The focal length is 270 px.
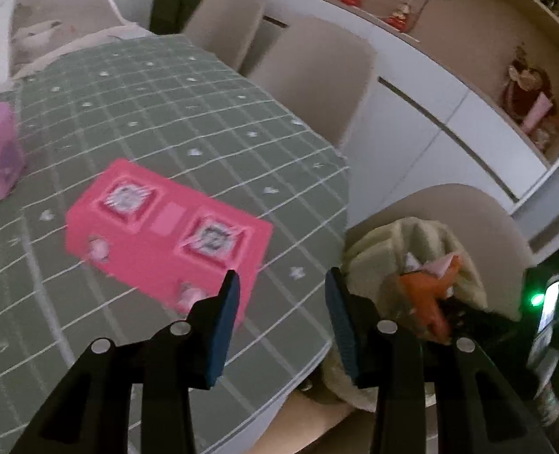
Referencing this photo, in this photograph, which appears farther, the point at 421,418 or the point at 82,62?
the point at 82,62

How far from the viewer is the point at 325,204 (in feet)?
1.103

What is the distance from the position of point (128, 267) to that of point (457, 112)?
1.006 metres

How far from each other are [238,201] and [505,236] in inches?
15.03

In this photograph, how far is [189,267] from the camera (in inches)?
7.76

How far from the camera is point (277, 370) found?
0.678ft

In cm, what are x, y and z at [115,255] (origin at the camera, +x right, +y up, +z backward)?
(-13.5, -2.5, -19.3)

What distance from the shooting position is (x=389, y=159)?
99.7cm

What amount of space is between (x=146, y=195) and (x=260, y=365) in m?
0.175

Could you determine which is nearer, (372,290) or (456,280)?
(372,290)

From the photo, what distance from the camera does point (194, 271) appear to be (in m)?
0.197

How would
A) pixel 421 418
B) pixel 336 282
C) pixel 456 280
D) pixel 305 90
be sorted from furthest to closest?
pixel 305 90
pixel 456 280
pixel 336 282
pixel 421 418

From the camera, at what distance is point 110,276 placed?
0.201 m

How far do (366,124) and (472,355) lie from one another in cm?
105.9

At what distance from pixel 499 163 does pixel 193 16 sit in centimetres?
139.8

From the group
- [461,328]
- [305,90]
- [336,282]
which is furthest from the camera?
[305,90]

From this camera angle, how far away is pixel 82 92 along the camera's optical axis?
31.6 cm

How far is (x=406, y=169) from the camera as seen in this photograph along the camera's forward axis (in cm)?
97.0

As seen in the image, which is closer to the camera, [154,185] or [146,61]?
[154,185]

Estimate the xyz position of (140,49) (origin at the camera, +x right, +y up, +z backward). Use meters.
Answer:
(-0.312, 0.392, -0.447)

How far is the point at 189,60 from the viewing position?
18.28 inches

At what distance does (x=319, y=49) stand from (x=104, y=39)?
0.663 meters

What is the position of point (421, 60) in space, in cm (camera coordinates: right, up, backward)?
(49.4, 56.9, -70.9)
